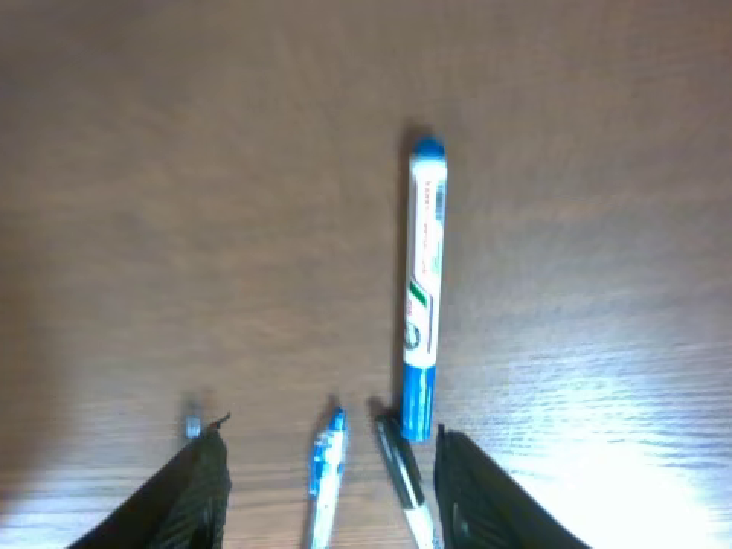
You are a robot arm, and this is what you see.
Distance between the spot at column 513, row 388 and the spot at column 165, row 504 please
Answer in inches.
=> 8.4 in
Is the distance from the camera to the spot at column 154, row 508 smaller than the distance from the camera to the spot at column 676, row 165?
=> Yes
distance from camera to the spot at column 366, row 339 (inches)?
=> 9.8 in
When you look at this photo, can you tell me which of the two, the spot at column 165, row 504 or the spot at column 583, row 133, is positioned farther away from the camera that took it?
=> The spot at column 583, row 133
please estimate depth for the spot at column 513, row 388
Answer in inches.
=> 9.9 in
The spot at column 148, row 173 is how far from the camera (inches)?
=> 9.2 in
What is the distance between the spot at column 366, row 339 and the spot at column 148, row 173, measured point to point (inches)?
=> 5.3 in
